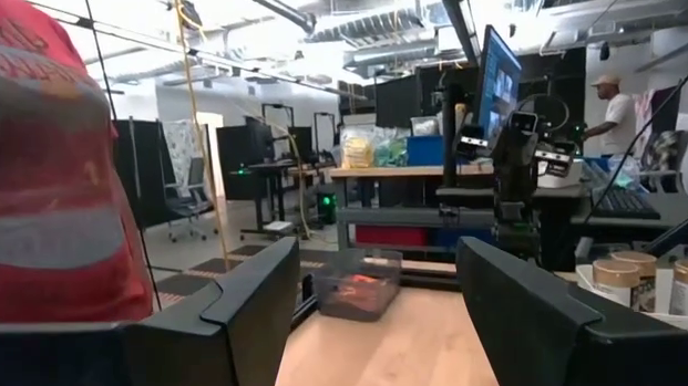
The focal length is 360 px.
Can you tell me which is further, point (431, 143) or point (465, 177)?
point (431, 143)

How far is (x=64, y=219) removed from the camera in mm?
443

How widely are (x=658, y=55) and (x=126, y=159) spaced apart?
7365mm

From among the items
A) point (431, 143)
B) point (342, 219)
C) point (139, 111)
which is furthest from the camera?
point (139, 111)

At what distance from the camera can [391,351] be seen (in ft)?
1.832

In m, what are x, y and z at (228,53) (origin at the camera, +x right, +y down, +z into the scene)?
(-1.714, -2.077, 5.341)

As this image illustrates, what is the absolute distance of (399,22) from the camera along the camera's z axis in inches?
180.20

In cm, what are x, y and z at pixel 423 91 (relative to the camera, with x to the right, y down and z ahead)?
(63.8, -81.5, 287.6)

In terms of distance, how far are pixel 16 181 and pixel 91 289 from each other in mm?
160

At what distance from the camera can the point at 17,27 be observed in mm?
455

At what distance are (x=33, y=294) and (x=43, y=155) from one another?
0.164 meters

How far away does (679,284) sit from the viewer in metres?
0.524

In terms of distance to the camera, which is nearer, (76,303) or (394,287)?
(76,303)

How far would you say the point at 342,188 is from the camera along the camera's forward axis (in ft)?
8.795

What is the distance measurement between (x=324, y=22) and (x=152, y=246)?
3.741m

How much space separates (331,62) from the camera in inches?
214.62

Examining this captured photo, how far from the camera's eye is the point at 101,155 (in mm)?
507

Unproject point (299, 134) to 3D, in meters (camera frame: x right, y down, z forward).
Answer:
(-0.650, -0.862, 5.298)

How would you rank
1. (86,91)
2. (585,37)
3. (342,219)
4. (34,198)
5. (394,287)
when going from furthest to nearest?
(585,37) → (342,219) → (394,287) → (86,91) → (34,198)

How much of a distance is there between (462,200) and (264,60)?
4.957 meters

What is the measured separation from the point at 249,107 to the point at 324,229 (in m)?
2.358

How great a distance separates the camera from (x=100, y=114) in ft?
1.656

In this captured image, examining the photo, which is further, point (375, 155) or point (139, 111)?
point (139, 111)
